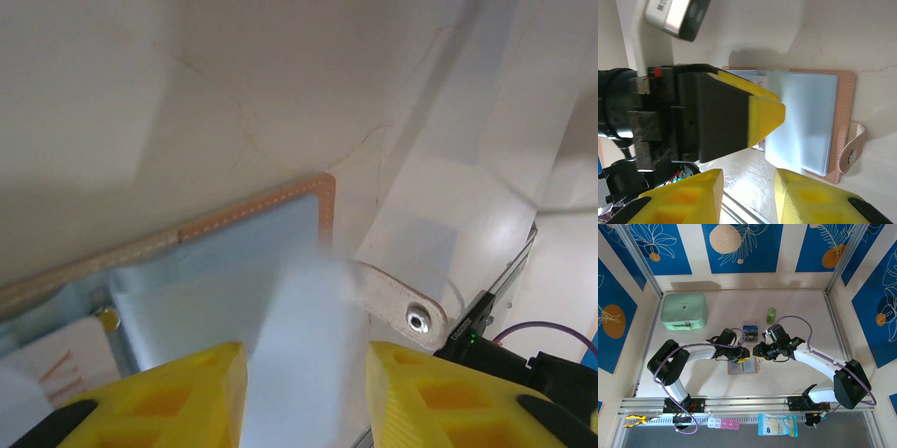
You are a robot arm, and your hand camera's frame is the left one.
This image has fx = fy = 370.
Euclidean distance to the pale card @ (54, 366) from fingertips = 6 cm
